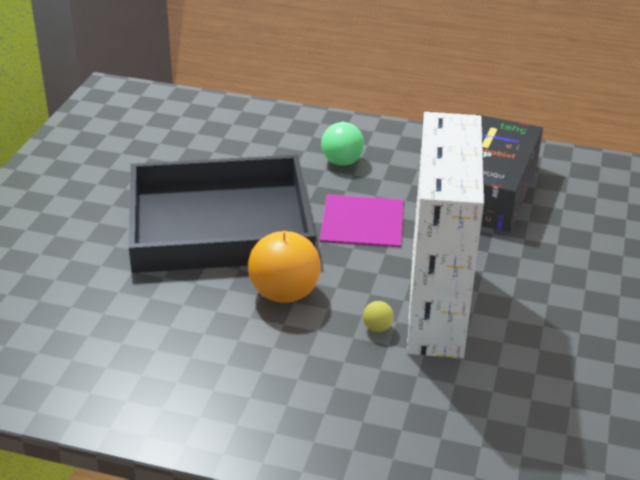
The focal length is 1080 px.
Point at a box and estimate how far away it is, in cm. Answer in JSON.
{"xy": [446, 234], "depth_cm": 104.9}
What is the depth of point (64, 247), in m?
1.288
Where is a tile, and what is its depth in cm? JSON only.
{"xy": [362, 221], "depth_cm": 133.5}
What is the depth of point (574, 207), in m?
1.373
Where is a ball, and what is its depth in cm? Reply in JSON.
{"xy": [378, 316], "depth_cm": 115.2}
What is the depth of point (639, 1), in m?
3.904
